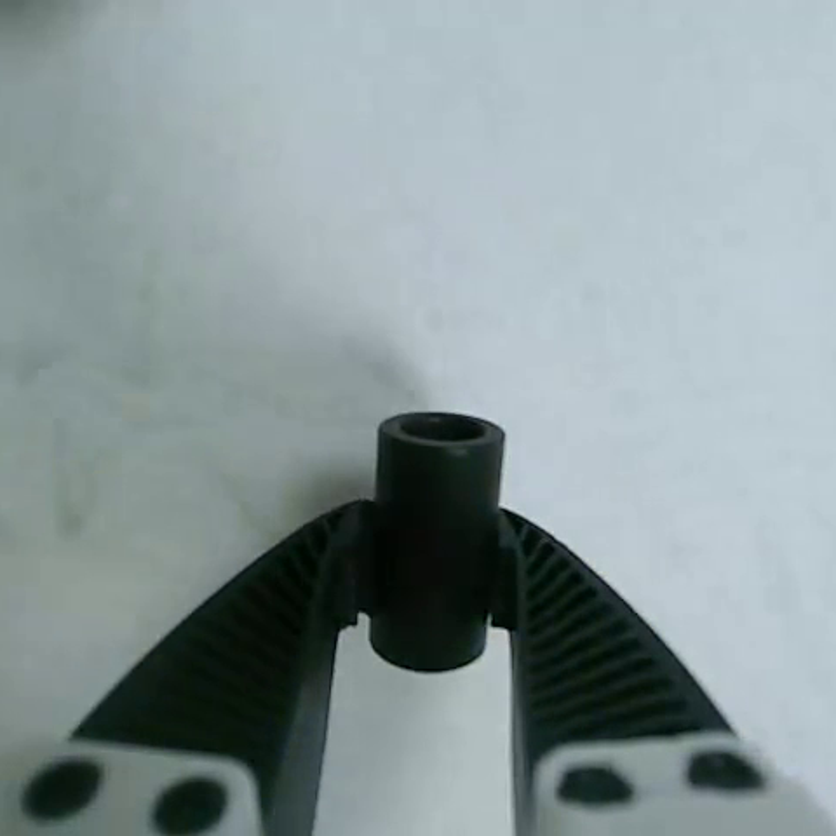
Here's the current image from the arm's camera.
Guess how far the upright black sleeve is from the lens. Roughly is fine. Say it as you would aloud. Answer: twelve centimetres
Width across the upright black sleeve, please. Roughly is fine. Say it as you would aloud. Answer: two centimetres
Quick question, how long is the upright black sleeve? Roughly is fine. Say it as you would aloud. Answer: four centimetres
